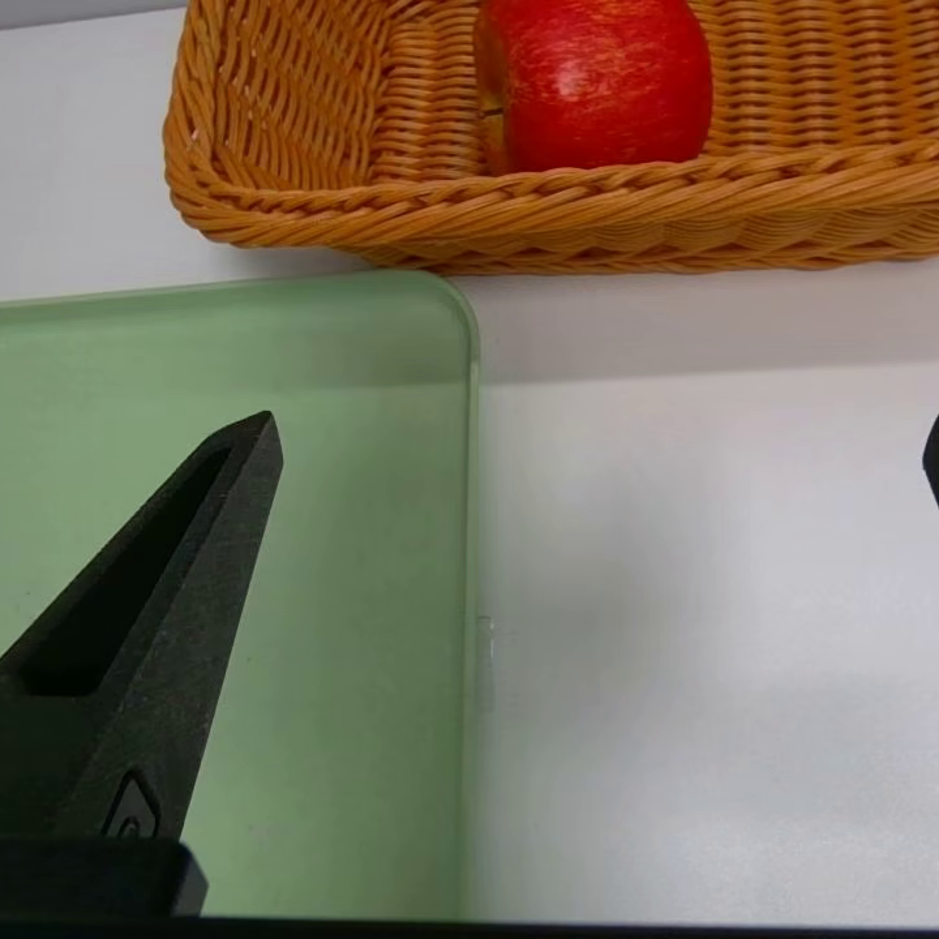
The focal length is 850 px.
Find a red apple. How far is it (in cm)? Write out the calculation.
Pixel: (592, 67)
Edges: (481, 87), (710, 74)
Span in pixels = sqrt((710 - 481)^2 + (87 - 74)^2) = 229 px
Real span ≈ 7.2 cm
Distance from the camera = focal length * real span / span in pixels = 850 * 7.2 / 229 = 26.7 cm
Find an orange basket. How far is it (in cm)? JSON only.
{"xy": [917, 115], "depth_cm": 31.0}
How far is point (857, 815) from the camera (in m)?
0.247
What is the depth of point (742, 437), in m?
0.292
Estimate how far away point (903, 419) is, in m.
0.286
